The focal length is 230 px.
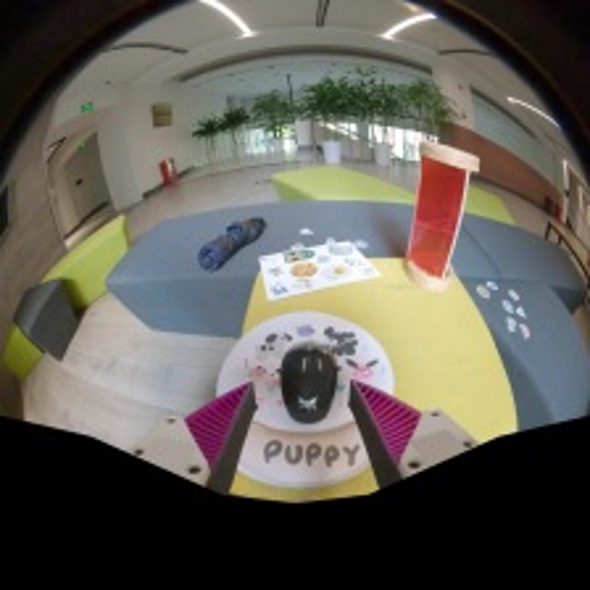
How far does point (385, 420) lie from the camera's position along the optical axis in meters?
0.097

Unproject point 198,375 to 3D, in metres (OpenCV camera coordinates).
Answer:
(-0.349, 0.293, 0.747)

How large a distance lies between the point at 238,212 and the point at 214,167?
488.2 cm

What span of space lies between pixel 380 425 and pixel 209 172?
5.194m

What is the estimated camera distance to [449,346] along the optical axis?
28.1 cm

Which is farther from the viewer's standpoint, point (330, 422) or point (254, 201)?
point (254, 201)

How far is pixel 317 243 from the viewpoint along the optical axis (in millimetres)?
606

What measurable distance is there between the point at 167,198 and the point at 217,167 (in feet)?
6.560

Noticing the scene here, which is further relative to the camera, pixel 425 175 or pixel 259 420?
pixel 425 175

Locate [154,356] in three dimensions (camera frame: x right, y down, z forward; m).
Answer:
(-0.595, 0.263, 0.813)

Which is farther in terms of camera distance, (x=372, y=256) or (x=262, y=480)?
(x=372, y=256)

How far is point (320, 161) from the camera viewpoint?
11.970ft

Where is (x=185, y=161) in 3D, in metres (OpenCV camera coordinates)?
(-2.775, -3.353, 4.626)

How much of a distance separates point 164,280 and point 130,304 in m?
0.307

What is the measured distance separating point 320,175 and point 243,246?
85.2 centimetres

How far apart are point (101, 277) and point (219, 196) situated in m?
1.833

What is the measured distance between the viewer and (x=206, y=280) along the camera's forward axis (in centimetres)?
57.2

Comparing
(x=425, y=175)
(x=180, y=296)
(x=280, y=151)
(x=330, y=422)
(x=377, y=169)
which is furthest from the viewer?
(x=280, y=151)

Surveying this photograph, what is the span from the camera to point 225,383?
276 mm

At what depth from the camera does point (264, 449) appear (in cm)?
19.3

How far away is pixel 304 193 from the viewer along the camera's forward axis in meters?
0.981

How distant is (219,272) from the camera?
0.562m

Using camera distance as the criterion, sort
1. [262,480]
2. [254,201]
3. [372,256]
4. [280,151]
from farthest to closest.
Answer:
1. [280,151]
2. [254,201]
3. [372,256]
4. [262,480]
